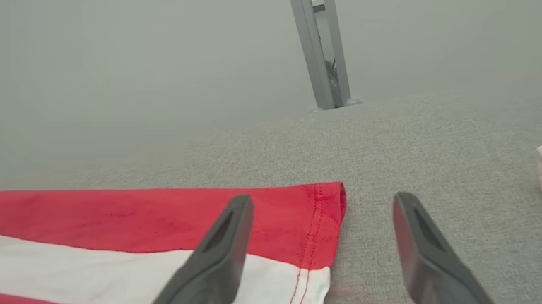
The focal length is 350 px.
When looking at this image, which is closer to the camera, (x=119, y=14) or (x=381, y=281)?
(x=381, y=281)

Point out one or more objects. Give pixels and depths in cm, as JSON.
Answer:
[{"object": "hem", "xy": [308, 266], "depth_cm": 18.3}]

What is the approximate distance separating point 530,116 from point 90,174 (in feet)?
1.421

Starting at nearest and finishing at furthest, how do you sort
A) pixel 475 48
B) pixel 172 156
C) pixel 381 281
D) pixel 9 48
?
pixel 381 281
pixel 172 156
pixel 475 48
pixel 9 48

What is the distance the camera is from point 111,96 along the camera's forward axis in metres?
0.747

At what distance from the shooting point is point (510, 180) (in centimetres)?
20.3

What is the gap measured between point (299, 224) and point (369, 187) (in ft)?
0.203

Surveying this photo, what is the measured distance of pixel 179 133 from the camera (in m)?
0.769

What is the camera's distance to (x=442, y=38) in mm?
601

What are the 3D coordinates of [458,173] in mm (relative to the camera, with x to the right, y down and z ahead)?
(127, 14, 223)

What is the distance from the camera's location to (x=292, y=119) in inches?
15.52

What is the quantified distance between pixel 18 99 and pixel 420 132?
80.6 cm

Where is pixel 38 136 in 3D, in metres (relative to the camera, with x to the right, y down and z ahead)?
(-0.497, -0.032, 0.817)

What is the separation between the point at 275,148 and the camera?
1.084 ft

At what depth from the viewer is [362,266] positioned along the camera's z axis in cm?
18.1

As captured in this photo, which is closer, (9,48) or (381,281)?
(381,281)

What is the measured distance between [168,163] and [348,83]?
0.424 m

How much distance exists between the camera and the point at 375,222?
0.205m
